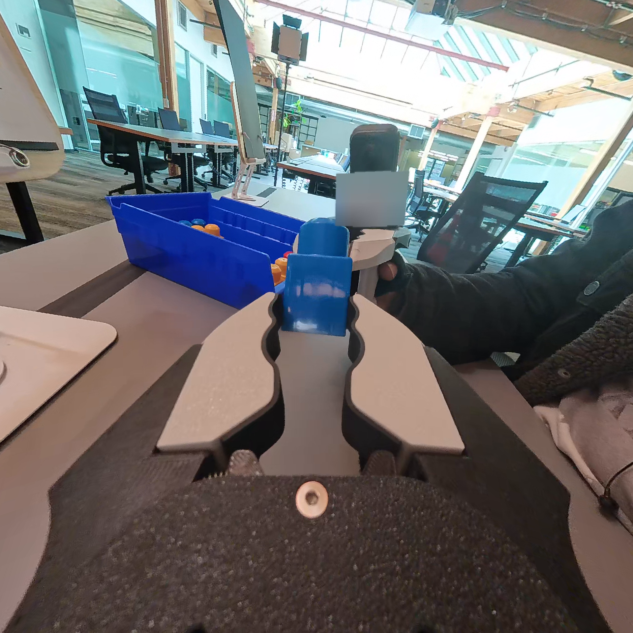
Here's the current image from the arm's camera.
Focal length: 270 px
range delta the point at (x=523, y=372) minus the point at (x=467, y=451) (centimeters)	32
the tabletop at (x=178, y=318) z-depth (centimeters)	35
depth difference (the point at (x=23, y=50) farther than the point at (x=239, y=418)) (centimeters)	373
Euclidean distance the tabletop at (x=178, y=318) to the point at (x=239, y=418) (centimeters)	33
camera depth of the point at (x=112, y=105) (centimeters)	288
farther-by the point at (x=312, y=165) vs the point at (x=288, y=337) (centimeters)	260
